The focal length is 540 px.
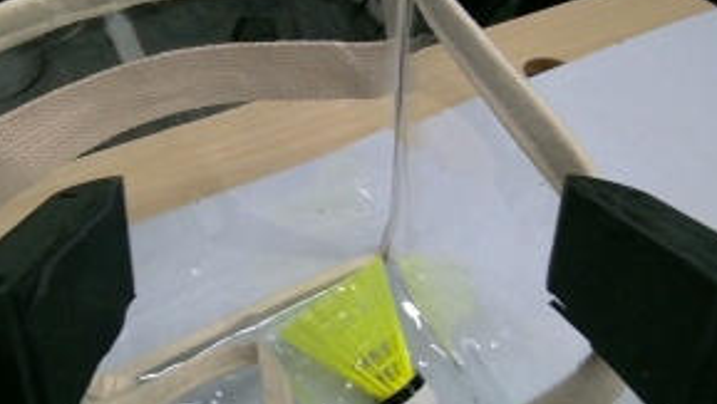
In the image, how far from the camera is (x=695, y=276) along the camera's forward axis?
0.074 meters

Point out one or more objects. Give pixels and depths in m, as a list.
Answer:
- yellow shuttlecock [368, 348]: 0.262 m

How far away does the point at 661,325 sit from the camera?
8.0 cm

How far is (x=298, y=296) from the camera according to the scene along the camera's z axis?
0.303 meters

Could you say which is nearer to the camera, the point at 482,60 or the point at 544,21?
the point at 482,60

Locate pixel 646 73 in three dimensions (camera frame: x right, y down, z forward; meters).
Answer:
(0.244, -0.110, 0.484)

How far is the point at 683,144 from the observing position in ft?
1.412

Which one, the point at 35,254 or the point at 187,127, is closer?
the point at 35,254

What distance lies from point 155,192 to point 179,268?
74 mm

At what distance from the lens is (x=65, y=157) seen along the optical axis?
18.6 cm

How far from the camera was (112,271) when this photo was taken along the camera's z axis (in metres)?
0.088

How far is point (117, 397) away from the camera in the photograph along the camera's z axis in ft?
0.821

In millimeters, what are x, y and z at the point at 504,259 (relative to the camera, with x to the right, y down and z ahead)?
(90, 36, 345)

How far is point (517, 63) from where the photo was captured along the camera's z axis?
519 millimetres

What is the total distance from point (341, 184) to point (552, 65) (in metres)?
0.270

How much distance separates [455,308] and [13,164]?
238 millimetres

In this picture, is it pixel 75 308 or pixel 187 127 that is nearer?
pixel 75 308
